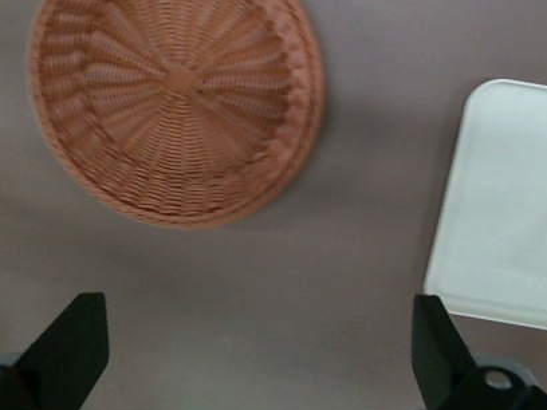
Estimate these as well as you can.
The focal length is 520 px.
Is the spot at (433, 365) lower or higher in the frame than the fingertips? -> The spot at (433, 365) is lower in the frame.
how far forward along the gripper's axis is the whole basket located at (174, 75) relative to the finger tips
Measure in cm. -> 39.1 centimeters ahead.
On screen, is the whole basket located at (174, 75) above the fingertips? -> Yes.
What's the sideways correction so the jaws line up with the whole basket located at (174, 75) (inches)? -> Best guess: 4.7 inches left.
